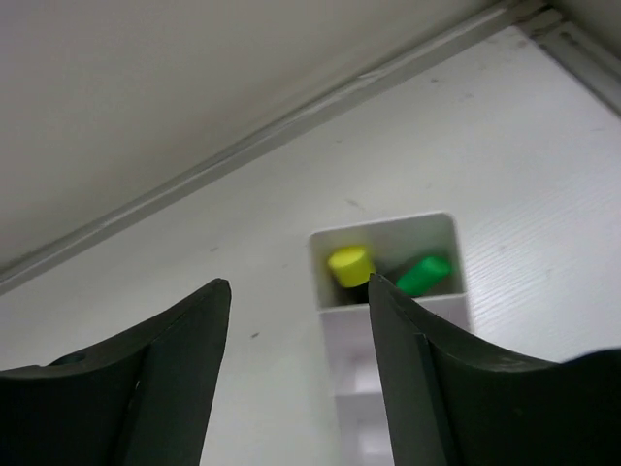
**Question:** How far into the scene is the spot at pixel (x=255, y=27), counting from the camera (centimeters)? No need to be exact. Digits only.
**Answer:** 37

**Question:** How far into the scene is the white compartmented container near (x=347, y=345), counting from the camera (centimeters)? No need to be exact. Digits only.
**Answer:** 30

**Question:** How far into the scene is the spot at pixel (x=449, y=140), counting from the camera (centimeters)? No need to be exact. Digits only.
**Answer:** 41

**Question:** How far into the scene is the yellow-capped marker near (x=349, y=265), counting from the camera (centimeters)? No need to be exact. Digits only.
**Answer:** 27

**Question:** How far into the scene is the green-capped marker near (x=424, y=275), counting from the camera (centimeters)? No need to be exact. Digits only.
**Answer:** 27

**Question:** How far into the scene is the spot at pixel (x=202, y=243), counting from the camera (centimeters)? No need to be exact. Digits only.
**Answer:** 44

